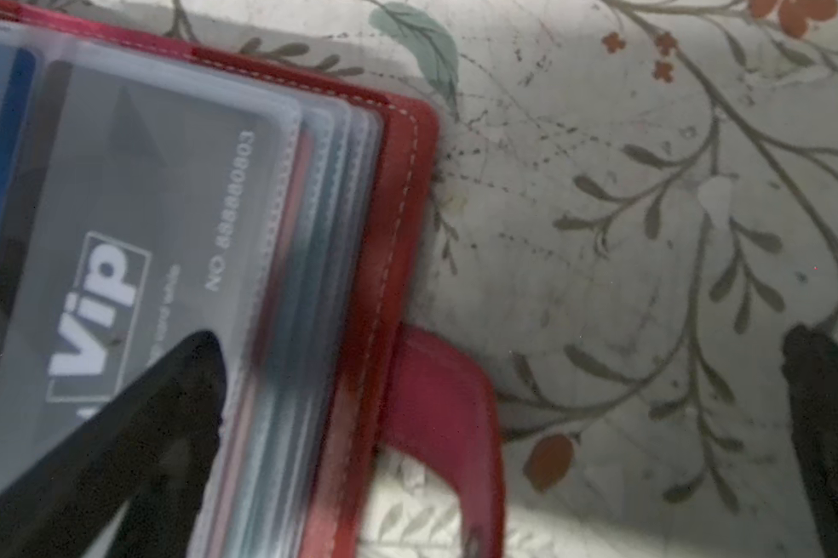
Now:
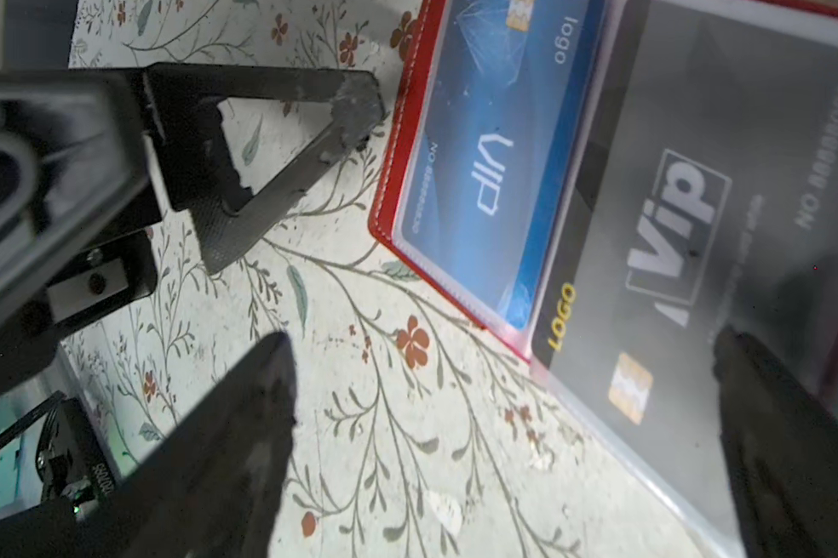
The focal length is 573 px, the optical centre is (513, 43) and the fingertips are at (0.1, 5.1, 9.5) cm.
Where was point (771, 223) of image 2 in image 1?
[186, 292]
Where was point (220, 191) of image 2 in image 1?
out of view
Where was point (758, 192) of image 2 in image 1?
[175, 263]
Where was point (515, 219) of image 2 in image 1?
out of view
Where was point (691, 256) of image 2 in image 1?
[114, 346]
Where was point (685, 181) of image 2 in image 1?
[108, 265]
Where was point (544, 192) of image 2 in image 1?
out of view
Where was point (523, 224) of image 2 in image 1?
out of view
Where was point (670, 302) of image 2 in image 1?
[93, 403]
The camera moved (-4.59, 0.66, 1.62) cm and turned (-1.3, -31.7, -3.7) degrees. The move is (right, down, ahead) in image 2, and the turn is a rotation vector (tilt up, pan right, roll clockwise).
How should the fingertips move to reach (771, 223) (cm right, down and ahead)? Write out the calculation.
Same point in image 1: (186, 292)
Lens distortion: small
With the camera's turn undone = (186, 292) rotated by (1.3, 31.7, 3.7) degrees = (522, 235)
Parallax in x = 522 − 771 = -249 px
Pixels from centre = 522 − 513 = 9 px
Depth = (focal length × move right − pixels from centre × move ahead) ÷ parallax = (573 × (-4.59) − 9 × 1.62) ÷ (-249) = (-2630.07 − 14.58) ÷ (-249) = -2644.65 ÷ (-249) = 10.6 cm
Right of the camera ≈ 4.8 cm
Down from the camera ≈ 3.1 cm
Offset = (right, down, depth) − fingertips = (4.8, 3.1, 10.6) − (0.1, 5.1, 9.5) = (4.7, -2.0, 1.1) cm
Would the fingertips close on that exact spot? no
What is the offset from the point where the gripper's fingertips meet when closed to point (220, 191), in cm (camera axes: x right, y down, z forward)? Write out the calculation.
Same point in image 1: out of view, so can't triangulate
Estimated depth ≈ 17.5 cm
Right of the camera ≈ -9.0 cm
Down from the camera ≈ 4.2 cm
Offset = (right, down, depth) − fingertips = (-9.0, 4.2, 17.5) − (0.1, 5.1, 9.5) = (-9.1, -0.9, 8.0) cm
Would the fingertips close on that exact spot? no
